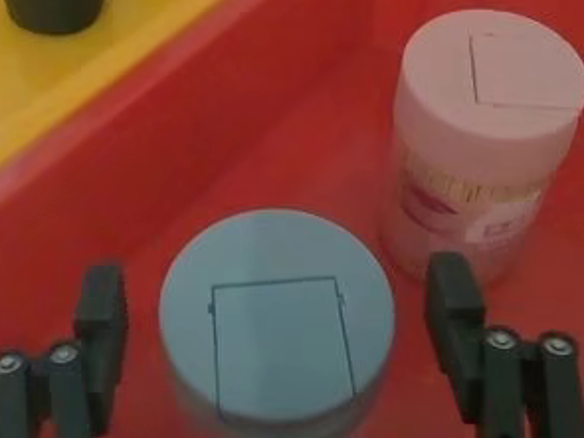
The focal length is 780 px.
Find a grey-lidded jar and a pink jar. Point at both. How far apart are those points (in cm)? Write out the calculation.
Grey-lidded jar: at (276, 316), depth ≈ 16.1 cm
Pink jar: at (489, 139), depth ≈ 19.7 cm
Difference in the image plane ≈ 6.5 cm
Depth difference = 19.7 - 16.1 = 3.6 cm
Straight-line distance = √(difference in the image plane² + depth difference²) = √(6.5² + 3.6²) = 7.4 cm
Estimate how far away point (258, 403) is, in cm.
14.9
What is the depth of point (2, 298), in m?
0.218
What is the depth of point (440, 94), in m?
0.206
